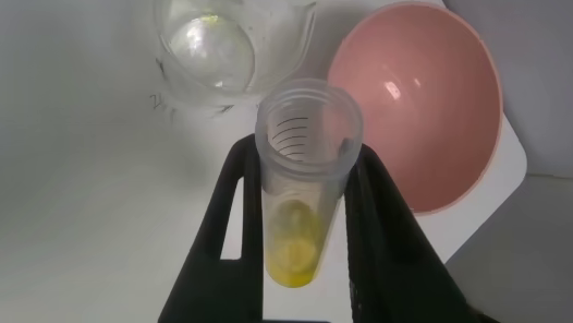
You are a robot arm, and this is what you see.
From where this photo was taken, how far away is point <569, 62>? 11.6 inches
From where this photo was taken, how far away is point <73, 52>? 9.5 inches
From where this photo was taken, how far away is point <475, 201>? 14.6 inches
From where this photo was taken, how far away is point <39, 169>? 9.4 inches
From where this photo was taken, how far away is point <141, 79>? 10.2 inches
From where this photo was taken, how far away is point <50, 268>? 9.6 inches
